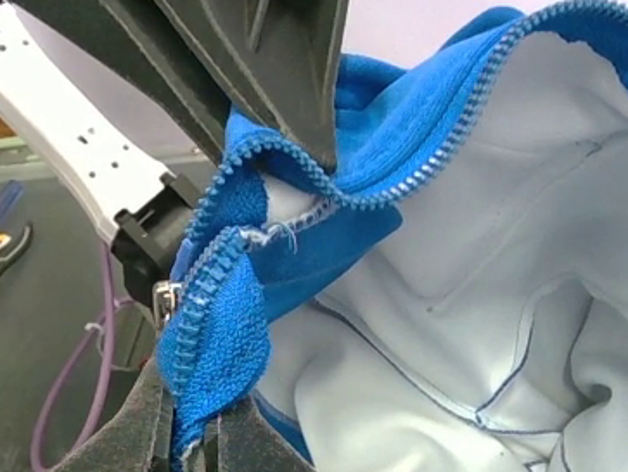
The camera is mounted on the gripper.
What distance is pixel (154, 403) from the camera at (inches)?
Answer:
4 in
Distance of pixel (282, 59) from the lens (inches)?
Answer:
7 in
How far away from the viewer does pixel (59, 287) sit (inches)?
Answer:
27 in
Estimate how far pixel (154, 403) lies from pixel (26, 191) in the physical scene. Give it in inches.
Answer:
32 in
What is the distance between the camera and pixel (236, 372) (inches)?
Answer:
4 in
